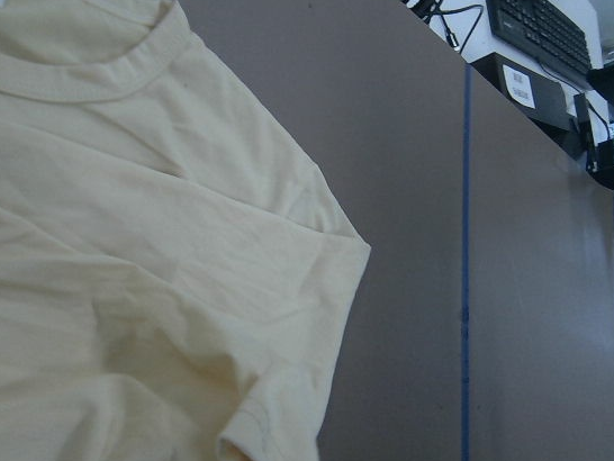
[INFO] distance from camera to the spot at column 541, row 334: 54.5 centimeters.
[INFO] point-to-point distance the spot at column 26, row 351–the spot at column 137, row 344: 4.7 centimeters.
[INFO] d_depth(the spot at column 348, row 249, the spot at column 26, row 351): 14.6 centimeters.
